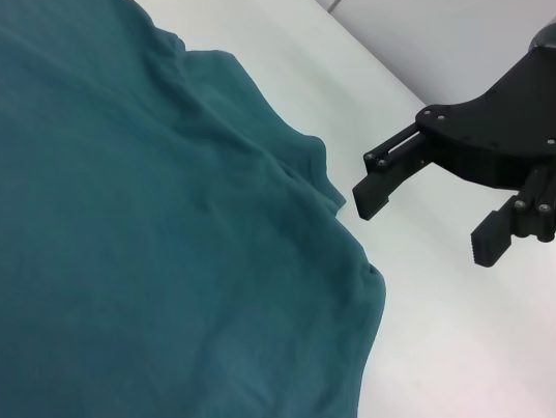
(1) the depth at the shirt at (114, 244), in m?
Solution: It's roughly 0.343m from the lens.
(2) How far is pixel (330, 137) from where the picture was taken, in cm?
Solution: Pixel (330, 137) sits about 57.6cm away.
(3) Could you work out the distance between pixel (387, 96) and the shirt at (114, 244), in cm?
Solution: ~46.1cm
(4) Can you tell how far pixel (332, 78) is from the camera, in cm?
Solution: Somewhere near 66.5cm.
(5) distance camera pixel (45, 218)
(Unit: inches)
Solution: Roughly 12.8in from the viewpoint.
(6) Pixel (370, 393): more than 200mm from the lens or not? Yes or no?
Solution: Yes
